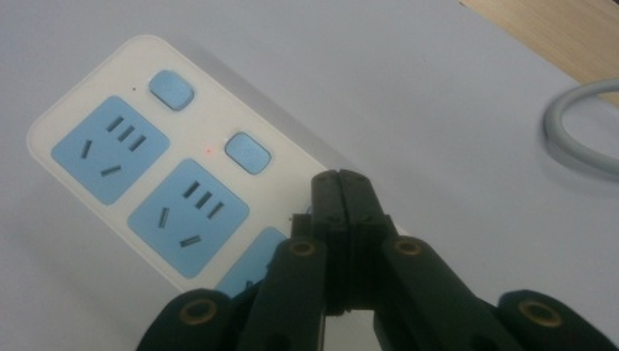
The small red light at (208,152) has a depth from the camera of 0.127 metres.
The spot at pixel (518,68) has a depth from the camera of 0.179 metres.
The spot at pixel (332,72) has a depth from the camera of 0.172 metres.
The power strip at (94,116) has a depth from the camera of 0.127 metres.
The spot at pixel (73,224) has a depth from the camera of 0.145 metres.
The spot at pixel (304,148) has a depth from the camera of 0.161 metres.
